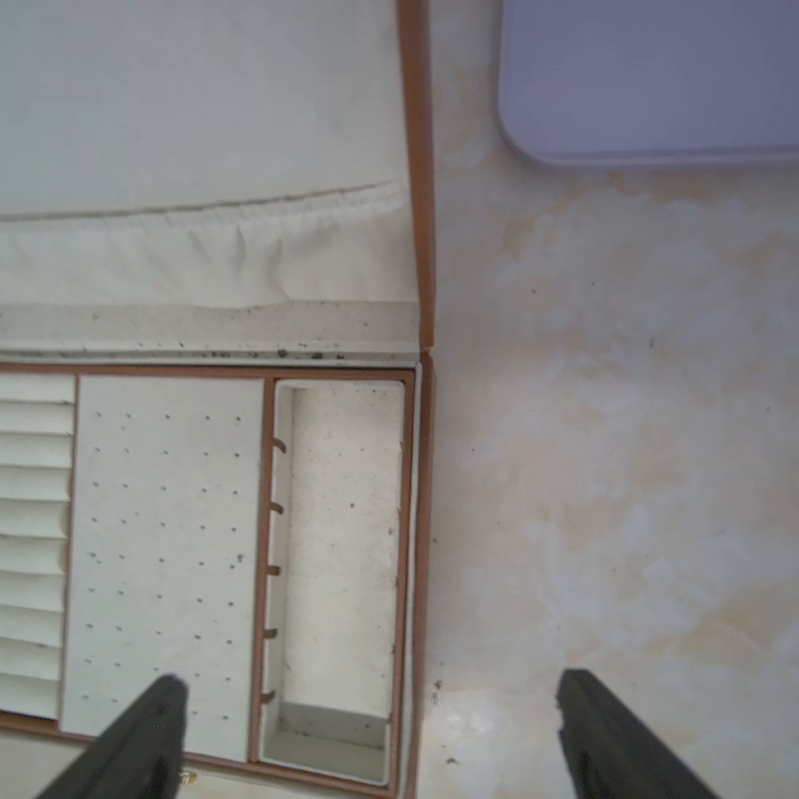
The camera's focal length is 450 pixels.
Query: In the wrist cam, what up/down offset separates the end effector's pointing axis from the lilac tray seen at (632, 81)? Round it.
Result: 5 inches up.
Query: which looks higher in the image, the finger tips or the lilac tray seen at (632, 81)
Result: The lilac tray seen at (632, 81).
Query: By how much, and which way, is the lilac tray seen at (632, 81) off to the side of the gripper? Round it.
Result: 5 inches to the right.
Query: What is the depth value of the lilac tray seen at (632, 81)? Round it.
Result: 8 inches.
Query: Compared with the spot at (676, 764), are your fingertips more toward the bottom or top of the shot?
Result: Top.
